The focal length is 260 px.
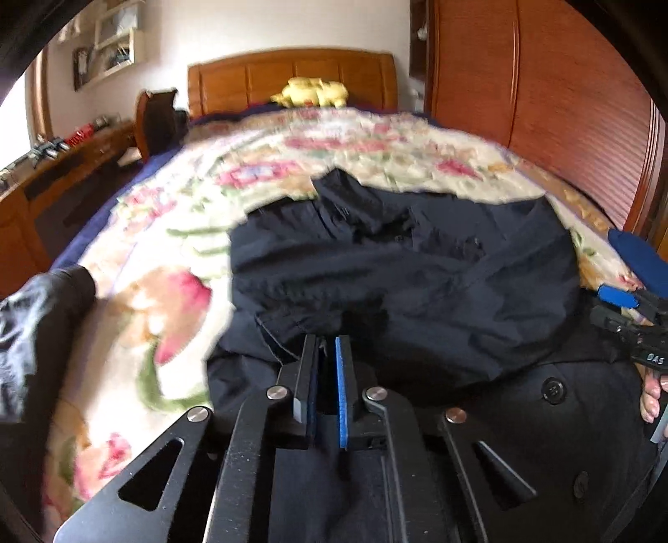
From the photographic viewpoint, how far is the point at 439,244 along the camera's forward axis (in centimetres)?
29.8

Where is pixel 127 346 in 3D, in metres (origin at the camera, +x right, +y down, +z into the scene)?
(-0.203, 0.067, 0.197)

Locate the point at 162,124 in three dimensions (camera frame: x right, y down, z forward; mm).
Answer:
(-782, -743, 863)

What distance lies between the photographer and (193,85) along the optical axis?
1096mm

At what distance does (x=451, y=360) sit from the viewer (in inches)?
6.20

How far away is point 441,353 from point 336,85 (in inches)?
62.38

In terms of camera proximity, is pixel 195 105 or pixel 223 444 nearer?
pixel 223 444

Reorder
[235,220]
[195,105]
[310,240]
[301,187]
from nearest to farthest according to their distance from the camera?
[310,240], [235,220], [301,187], [195,105]

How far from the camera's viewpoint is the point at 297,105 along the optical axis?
1.189 m

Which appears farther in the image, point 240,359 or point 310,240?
point 310,240

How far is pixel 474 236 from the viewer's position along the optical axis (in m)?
0.315

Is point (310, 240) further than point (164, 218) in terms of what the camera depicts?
No

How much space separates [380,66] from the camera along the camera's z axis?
124.3 centimetres

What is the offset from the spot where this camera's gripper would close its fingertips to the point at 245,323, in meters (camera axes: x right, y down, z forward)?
(-0.067, 0.000, 0.070)

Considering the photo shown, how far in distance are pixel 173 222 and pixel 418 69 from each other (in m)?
1.859

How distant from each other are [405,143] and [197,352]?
85.9 centimetres

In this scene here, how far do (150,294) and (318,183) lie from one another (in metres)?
0.298

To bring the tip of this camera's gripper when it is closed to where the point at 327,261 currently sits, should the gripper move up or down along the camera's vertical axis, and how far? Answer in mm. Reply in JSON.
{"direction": "up", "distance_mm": 53}

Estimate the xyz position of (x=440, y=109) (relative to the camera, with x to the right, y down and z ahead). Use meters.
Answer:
(0.658, -0.998, 1.149)

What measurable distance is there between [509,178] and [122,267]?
872 millimetres

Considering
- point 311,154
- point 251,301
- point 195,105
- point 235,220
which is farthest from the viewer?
point 195,105

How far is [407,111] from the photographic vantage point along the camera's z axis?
1543 mm

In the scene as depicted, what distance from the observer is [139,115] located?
65.4 cm

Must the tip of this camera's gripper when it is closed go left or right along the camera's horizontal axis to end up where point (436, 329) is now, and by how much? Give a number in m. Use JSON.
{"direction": "right", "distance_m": 0.081}

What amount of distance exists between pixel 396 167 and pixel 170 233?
50.1 cm

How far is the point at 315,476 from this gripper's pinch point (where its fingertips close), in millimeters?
72

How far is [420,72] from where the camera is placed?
1.252 metres
